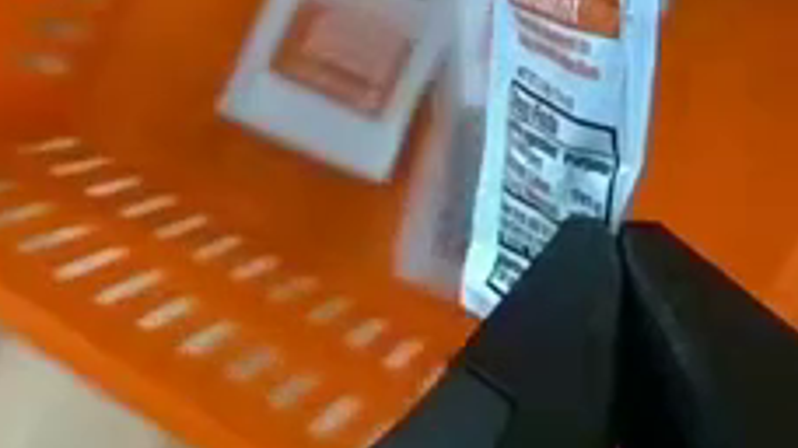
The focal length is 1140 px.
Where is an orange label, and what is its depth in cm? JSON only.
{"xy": [348, 47], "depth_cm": 18.8}
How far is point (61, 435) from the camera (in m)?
0.20
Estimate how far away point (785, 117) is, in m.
0.18
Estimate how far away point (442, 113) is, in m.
0.18
